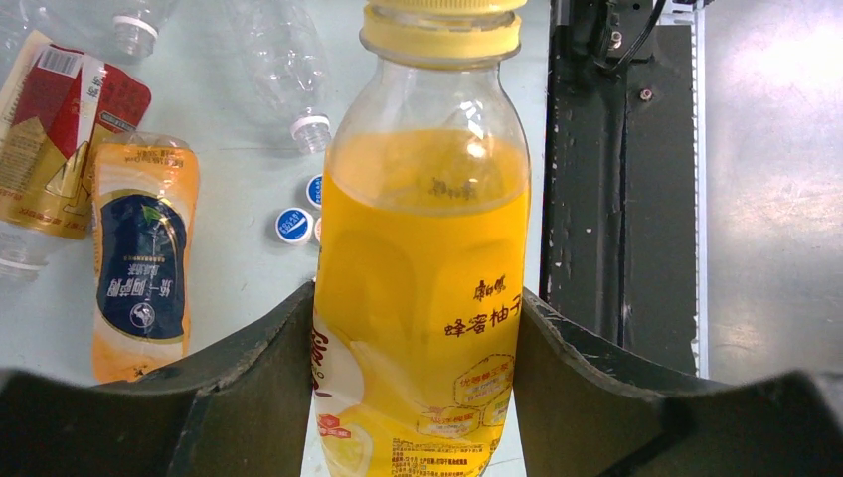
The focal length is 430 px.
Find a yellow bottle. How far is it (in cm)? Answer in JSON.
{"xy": [425, 186], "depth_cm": 8.7}
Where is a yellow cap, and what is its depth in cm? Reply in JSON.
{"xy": [443, 40], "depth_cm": 7.3}
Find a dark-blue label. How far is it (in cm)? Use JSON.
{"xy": [141, 226], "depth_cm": 30.7}
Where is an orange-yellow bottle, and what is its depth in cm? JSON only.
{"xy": [144, 163], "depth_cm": 31.6}
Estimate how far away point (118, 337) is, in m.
0.29
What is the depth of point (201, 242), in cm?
35.7
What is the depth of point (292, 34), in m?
0.38
